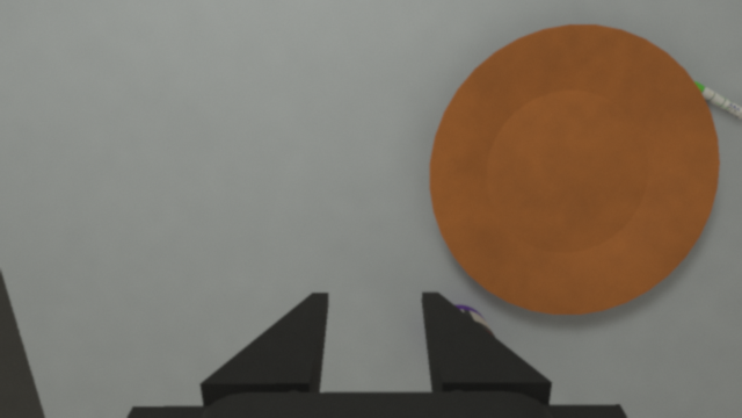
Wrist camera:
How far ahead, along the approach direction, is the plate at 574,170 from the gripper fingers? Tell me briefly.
366 millimeters more.
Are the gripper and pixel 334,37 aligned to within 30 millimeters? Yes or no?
no
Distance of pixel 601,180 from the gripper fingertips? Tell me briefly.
The fingertips are 433 millimeters from pixel 601,180.
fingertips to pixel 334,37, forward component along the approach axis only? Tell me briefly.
Looks like 395 millimeters.
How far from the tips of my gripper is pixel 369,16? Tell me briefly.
About 405 millimeters.
